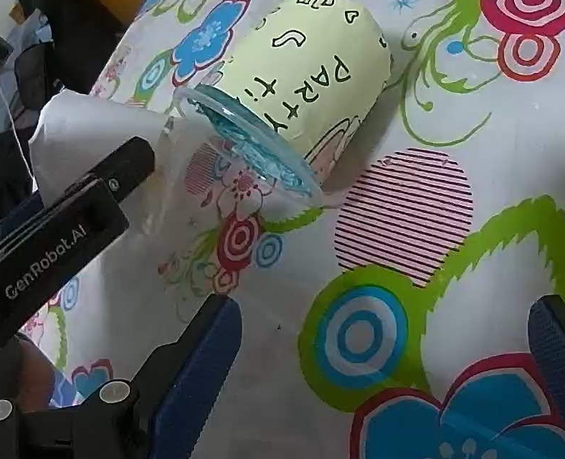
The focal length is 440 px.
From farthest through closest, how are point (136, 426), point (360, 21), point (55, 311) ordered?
point (55, 311), point (360, 21), point (136, 426)

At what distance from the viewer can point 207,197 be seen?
0.250 metres

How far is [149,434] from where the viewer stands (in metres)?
0.074

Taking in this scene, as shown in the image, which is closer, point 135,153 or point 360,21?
point 360,21

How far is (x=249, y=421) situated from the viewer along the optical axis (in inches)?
6.98

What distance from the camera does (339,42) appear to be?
154 millimetres

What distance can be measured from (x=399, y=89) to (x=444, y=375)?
12.9 cm

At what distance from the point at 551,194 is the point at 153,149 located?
16.8 cm

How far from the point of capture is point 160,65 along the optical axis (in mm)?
376

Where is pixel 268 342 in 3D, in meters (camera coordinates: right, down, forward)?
(-0.007, 0.048, 0.186)

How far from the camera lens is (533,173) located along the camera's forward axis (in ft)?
0.456

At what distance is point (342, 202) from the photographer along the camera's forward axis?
0.189m

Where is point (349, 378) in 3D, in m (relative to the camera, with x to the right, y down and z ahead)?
(0.023, 0.056, 0.157)

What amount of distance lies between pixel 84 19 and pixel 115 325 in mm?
954

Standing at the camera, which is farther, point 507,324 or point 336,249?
point 336,249

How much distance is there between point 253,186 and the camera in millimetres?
228

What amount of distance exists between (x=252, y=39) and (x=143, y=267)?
0.160 m

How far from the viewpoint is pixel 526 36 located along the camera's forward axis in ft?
0.520

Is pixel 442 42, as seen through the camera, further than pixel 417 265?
Yes

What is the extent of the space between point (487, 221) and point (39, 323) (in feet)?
1.186

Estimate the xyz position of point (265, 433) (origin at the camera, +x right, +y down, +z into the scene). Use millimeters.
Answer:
(-11, 84, 170)

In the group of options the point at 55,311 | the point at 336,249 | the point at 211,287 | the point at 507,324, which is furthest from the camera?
the point at 55,311

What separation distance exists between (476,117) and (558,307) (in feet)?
0.316
